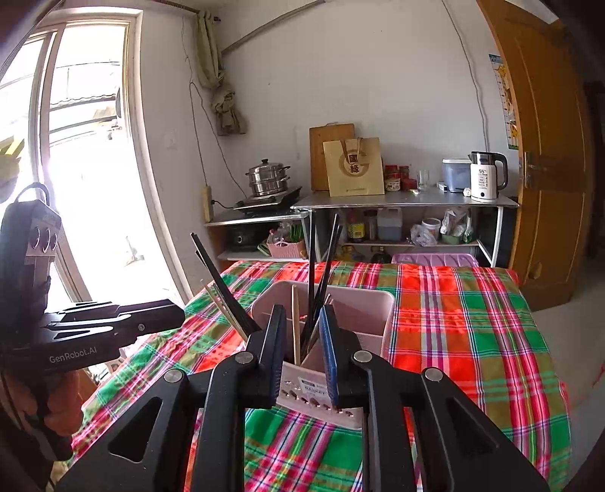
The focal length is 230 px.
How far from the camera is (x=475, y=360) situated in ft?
0.795

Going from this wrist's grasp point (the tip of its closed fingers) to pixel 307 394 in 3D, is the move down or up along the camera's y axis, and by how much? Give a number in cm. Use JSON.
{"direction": "down", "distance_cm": 11.7}

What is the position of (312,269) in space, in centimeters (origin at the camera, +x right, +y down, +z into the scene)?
(1.0, 1.4, 21.0)

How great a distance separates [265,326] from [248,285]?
319 millimetres

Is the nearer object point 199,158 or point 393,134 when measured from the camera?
point 393,134

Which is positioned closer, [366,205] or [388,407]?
[388,407]

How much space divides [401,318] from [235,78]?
192.3cm

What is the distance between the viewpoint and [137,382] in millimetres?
299

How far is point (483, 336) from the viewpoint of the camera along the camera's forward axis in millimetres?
274

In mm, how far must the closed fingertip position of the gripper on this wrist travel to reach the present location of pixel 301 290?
154

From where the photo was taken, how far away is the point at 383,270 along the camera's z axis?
1.711 feet

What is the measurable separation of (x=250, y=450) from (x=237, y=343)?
0.678ft

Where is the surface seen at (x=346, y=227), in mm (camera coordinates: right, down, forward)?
(296, -171, 1479)

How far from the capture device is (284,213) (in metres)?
1.244

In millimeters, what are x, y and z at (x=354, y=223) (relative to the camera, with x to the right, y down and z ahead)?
(338, -191, 1450)

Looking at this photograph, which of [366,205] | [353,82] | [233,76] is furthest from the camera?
[233,76]

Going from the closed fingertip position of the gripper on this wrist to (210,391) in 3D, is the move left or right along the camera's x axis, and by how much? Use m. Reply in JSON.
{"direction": "left", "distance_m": 0.029}

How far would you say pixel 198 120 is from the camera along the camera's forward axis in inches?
50.22

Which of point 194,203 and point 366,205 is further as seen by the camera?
point 194,203

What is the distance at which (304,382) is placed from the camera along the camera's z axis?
20.9cm

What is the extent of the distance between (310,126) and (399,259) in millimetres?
1050

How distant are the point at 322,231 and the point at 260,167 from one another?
539 millimetres

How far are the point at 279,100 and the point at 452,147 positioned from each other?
3.973ft

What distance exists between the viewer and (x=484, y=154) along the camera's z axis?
74.4 cm

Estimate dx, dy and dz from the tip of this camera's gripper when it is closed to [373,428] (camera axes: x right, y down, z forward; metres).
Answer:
(0.018, 0.010, -0.083)

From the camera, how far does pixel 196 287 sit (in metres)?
1.436

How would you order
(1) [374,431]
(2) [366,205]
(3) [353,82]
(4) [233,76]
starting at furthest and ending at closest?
(4) [233,76] > (3) [353,82] > (2) [366,205] > (1) [374,431]
